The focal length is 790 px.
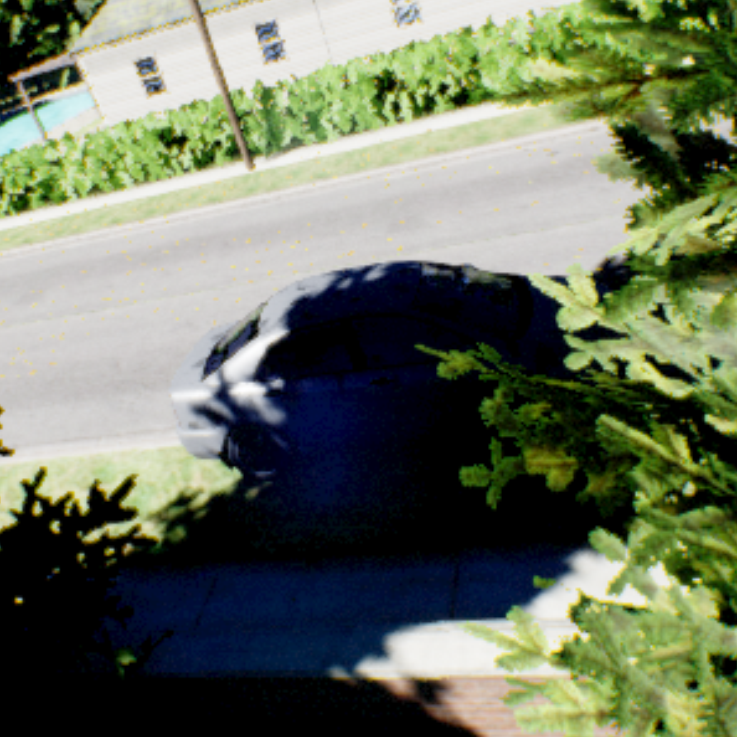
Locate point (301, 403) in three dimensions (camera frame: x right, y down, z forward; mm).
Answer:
(-686, 309, 7926)

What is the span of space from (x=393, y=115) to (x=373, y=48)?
9.40 metres

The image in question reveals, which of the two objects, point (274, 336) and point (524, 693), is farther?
point (274, 336)

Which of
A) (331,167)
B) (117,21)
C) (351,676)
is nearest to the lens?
(351,676)

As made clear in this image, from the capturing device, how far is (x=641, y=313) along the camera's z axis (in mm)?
3548

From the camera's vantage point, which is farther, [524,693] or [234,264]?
[234,264]

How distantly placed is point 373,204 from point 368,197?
52cm

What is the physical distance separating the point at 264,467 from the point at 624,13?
22.6 ft

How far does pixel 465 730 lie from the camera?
5.63 m

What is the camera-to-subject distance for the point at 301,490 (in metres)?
8.23

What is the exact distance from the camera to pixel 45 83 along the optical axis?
61467 millimetres

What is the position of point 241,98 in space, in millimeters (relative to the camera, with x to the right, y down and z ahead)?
(-3399, -7238, 20261)

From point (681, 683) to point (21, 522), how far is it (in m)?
3.94

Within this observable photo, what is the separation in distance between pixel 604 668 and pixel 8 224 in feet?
74.3

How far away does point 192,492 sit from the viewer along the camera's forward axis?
8.68 meters

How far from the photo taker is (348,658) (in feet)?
18.0

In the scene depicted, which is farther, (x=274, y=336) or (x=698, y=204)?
(x=274, y=336)

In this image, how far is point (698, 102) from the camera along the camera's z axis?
1.53 m

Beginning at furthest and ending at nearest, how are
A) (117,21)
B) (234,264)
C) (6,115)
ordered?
(6,115) > (117,21) > (234,264)

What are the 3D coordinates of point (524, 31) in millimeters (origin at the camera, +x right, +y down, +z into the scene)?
(3511, -7682, 17473)

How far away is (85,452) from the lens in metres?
9.96

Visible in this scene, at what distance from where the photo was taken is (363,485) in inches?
317

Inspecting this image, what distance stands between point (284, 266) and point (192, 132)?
8.43 m
